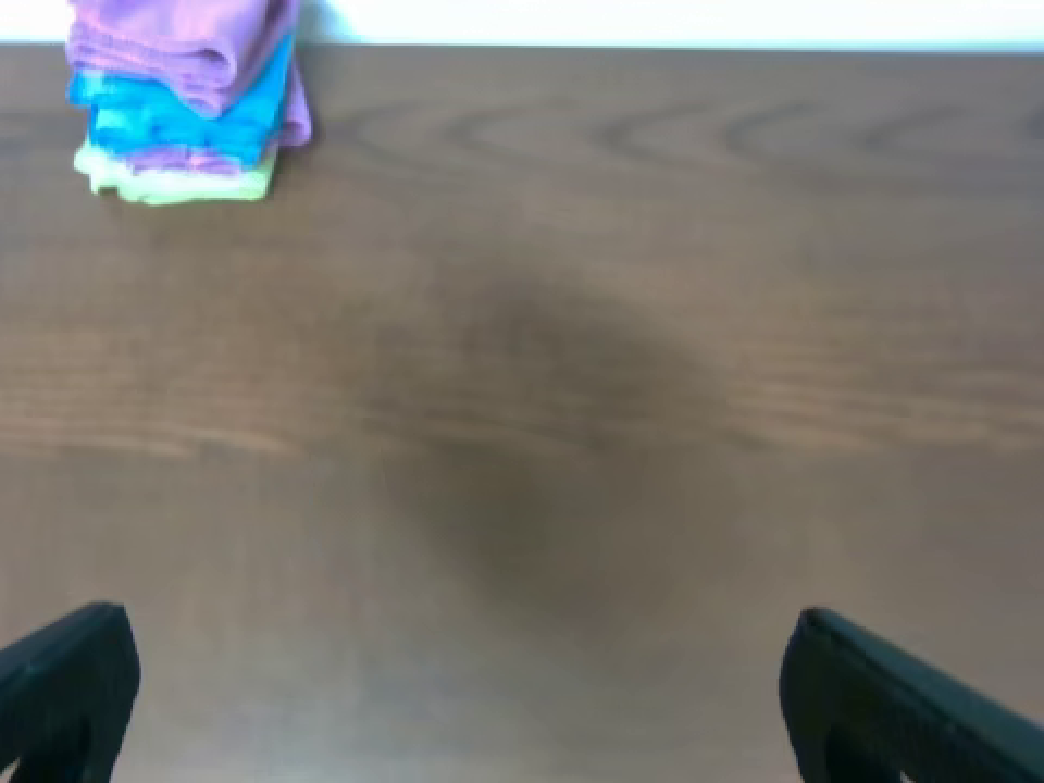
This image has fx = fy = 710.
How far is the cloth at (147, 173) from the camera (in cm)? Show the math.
Physical span ≈ 13.4 cm
Edges: (76, 170), (267, 179)
Span in the image = √((267 - 76)² + (179 - 170)²) = 191 px
Distance from the camera = focal length × physical span / span in the image = 710 × 13.4 / 191 = 49.8 cm
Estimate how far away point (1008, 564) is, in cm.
38.3
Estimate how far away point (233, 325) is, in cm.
43.8
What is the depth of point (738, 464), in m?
0.41
